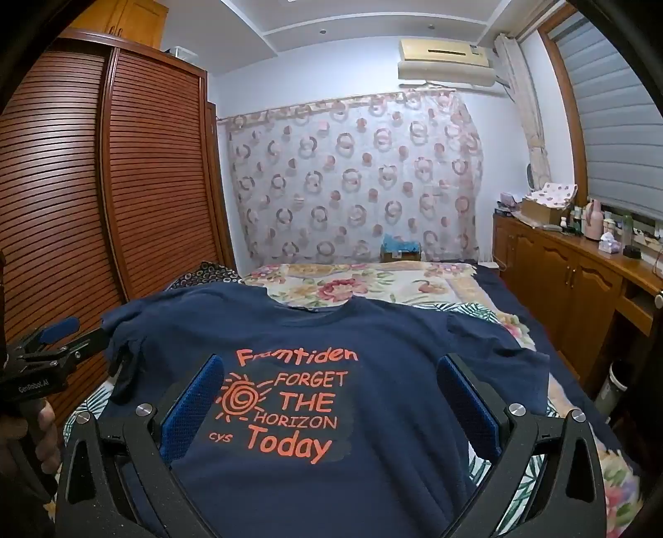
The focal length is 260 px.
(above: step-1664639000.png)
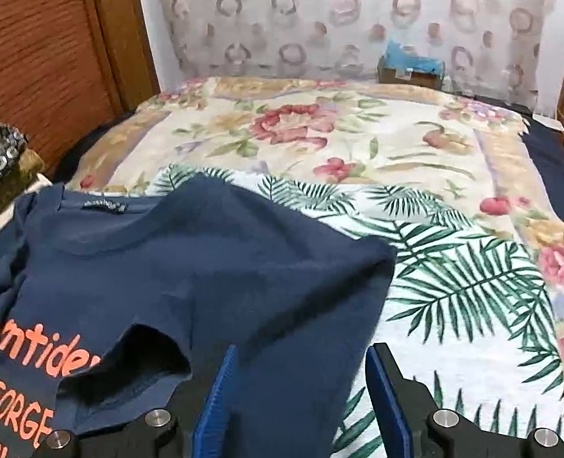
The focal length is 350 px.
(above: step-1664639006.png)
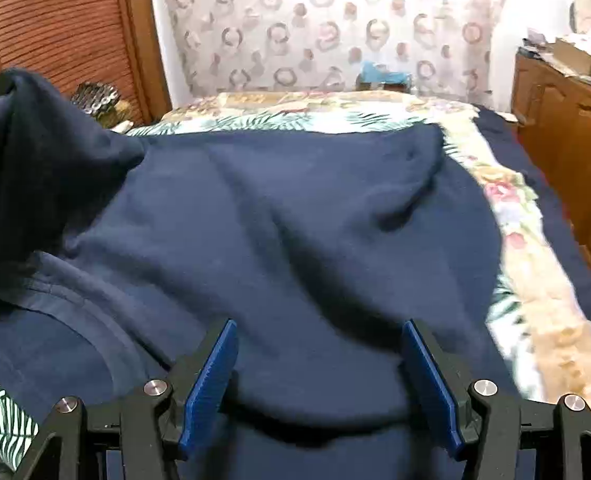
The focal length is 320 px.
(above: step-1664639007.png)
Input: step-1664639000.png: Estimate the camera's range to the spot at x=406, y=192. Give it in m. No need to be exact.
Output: Approx. 2.0 meters
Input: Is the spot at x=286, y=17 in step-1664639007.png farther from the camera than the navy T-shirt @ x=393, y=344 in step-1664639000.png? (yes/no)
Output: Yes
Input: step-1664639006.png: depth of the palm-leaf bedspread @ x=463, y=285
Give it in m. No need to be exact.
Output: Approx. 0.2 meters
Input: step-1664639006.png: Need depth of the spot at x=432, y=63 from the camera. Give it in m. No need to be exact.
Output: Approx. 1.6 meters
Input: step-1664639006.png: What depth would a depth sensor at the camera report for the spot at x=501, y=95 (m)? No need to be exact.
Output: Approx. 1.5 meters
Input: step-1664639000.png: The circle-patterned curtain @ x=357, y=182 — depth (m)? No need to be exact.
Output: Approx. 2.1 meters
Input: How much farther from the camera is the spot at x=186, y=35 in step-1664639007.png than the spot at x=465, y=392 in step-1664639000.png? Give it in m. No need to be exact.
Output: 1.9 meters
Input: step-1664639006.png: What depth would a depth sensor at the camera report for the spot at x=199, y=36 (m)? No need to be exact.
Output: Approx. 1.9 meters
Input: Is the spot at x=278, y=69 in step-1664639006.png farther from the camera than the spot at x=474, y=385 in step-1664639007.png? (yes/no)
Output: Yes
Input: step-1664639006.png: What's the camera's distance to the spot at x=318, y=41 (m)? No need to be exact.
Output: Approx. 1.7 meters
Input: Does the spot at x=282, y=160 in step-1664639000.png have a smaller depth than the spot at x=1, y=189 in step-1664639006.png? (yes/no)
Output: No
